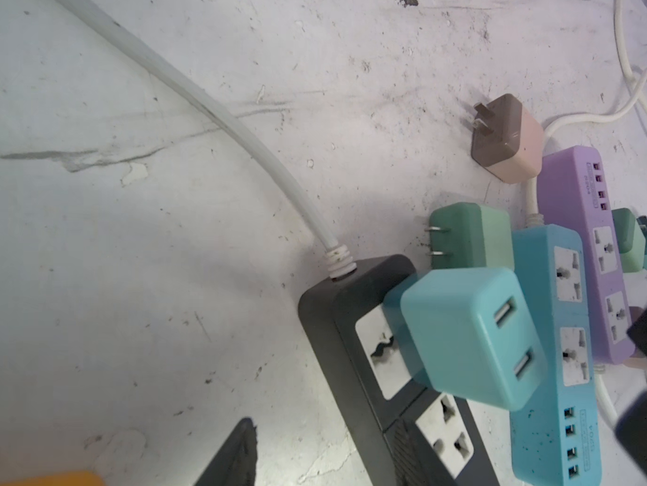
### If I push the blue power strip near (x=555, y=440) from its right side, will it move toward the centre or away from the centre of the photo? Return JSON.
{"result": "toward the centre"}

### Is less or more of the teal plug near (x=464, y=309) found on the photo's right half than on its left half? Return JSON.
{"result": "more"}

